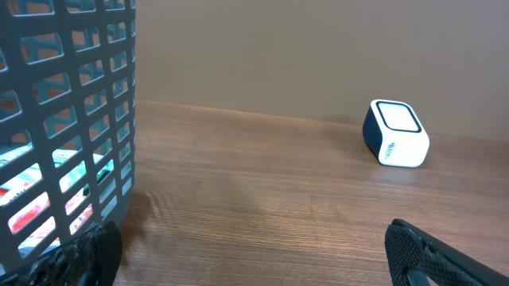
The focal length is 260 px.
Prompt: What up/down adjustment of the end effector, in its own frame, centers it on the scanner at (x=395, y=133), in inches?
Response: down by 4.4

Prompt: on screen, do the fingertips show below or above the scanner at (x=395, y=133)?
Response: below

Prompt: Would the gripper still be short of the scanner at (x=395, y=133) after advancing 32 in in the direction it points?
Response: no

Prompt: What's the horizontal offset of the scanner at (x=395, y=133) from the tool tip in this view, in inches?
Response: right by 9.9

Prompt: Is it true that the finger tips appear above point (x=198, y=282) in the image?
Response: yes

